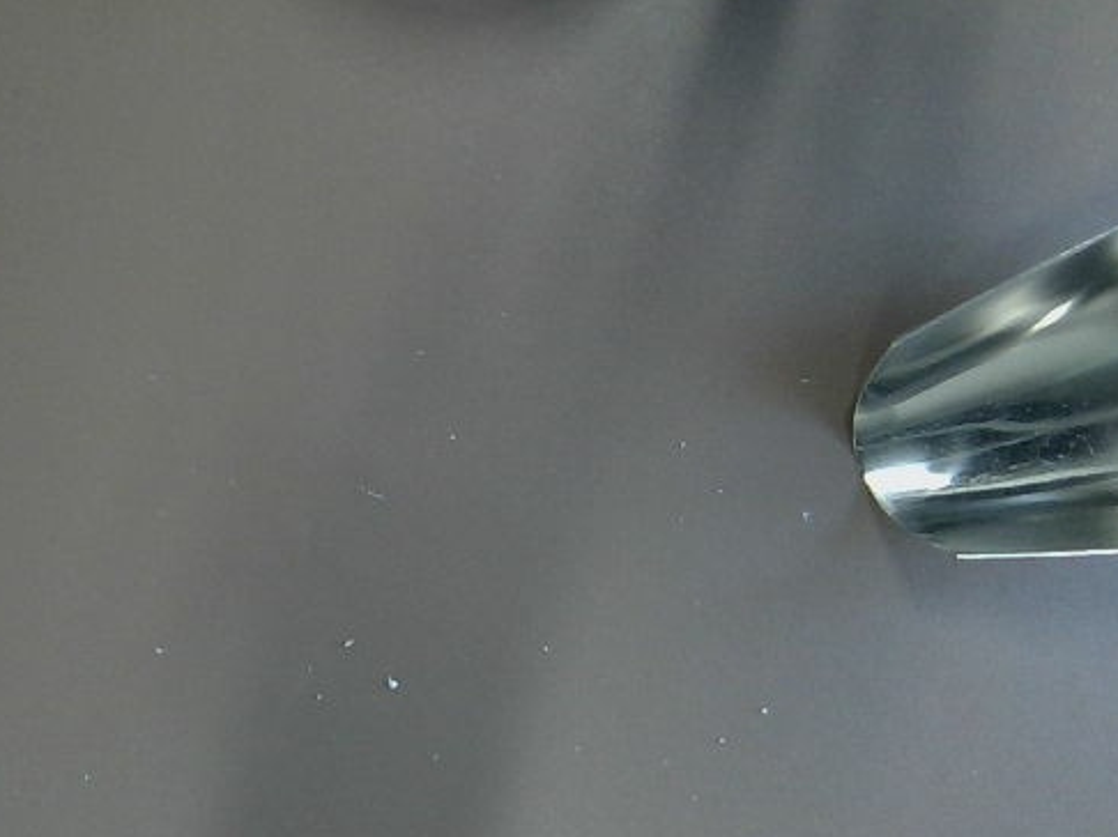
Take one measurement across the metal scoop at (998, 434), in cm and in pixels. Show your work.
True size ≈ 8.4 cm
Edge pixels: (998, 283), (998, 557)
Size in pixels = 557 - 283 = 274 px
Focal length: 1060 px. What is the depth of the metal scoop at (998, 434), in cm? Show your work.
Distance from the camera = focal length * true size / size in pixels = 1060 * 8.4 / 274 = 32.5 cm
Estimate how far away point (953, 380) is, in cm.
32.8
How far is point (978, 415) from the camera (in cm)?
32.5
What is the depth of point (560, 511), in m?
0.35
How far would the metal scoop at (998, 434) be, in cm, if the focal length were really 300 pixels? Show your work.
Distance from the camera = focal length * true size / size in pixels = 300 * 8.4 / 274 = 9.2 cm
